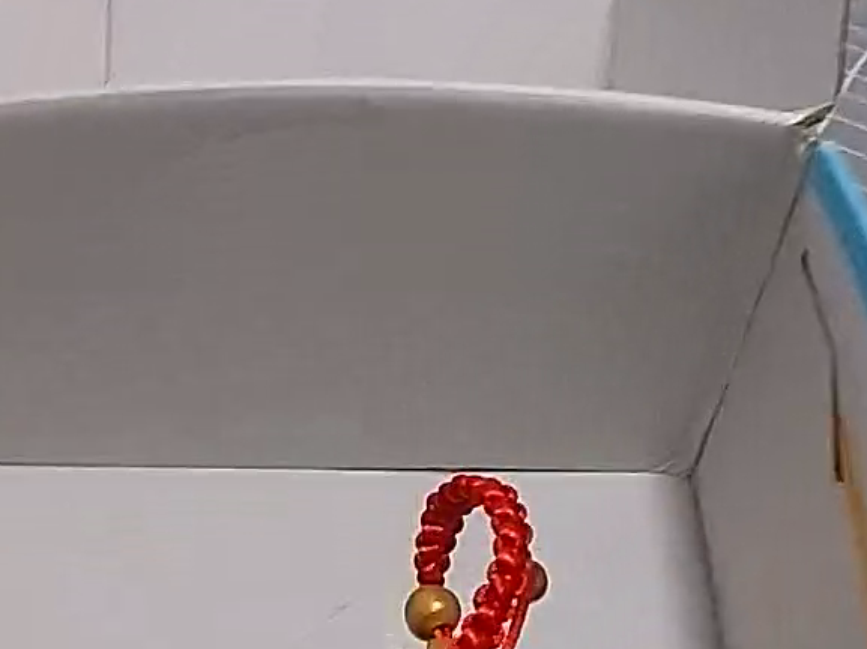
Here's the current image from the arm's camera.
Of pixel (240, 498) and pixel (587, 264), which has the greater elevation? pixel (587, 264)
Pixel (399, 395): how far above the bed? 3.3 cm
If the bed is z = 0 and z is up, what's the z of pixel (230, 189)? 9.5 cm
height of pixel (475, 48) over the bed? 2.8 cm
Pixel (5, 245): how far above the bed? 8.2 cm
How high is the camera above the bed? 20.4 cm
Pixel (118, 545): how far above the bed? 0.0 cm
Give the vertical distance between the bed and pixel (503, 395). 3.4 cm
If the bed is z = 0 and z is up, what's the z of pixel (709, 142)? 11.3 cm
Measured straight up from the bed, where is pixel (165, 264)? 7.5 cm
